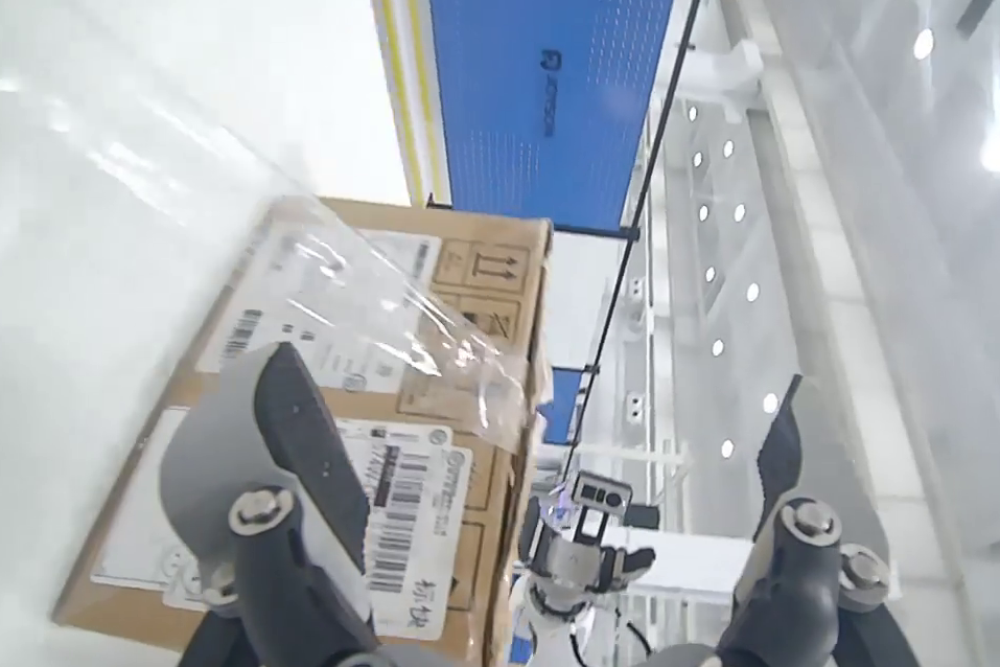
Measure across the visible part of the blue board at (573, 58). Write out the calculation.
Real span ~ 91.3 cm
Opposite edges: (434, 41), (655, 69)
Span in the image = sqrt((655 - 434)**2 + (69 - 41)**2) = 223 px
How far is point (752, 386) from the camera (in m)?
7.616
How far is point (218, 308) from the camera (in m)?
0.250
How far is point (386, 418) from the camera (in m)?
0.223
